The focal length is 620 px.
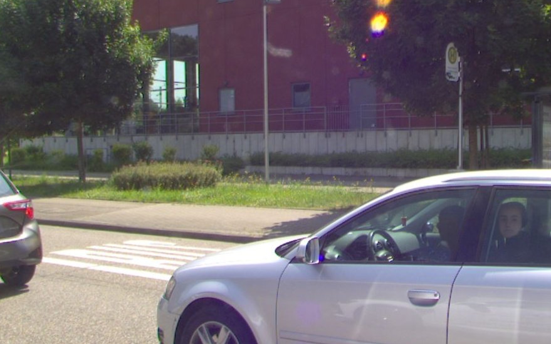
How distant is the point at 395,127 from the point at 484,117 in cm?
1458

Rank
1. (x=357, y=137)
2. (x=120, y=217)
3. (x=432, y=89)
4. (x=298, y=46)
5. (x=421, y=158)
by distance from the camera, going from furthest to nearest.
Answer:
(x=298, y=46) → (x=357, y=137) → (x=421, y=158) → (x=120, y=217) → (x=432, y=89)

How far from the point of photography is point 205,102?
34247 millimetres

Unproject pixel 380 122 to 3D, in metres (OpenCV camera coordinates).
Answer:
(4.84, -2.21, 27.79)

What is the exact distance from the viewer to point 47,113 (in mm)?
22279

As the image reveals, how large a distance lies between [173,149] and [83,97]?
26.1ft

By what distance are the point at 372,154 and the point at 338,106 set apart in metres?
4.25

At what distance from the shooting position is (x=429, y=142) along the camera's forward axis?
80.7ft

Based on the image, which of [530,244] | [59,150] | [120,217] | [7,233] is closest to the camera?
[530,244]

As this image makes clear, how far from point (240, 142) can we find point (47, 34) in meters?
11.5

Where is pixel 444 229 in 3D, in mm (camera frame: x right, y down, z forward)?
(942, 306, 3352)

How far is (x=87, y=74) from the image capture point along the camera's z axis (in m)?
22.1

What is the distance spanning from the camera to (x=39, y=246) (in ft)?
23.7

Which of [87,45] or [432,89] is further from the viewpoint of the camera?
[87,45]

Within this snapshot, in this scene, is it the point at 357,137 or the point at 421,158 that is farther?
the point at 357,137

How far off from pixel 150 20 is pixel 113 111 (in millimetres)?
15375

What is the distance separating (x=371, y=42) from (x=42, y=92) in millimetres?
12772

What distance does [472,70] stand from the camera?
13.0 metres

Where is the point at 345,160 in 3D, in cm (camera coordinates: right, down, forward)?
(300, -47, 2577)

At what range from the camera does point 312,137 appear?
92.0 ft

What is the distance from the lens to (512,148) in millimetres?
22534

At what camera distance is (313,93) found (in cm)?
2994

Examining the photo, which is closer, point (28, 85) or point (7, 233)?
point (7, 233)
